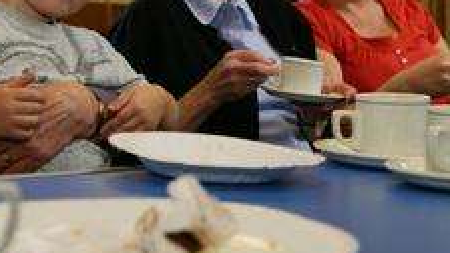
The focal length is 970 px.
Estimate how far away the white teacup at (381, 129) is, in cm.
139.8
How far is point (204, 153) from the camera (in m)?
1.200
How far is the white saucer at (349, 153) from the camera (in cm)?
135.8
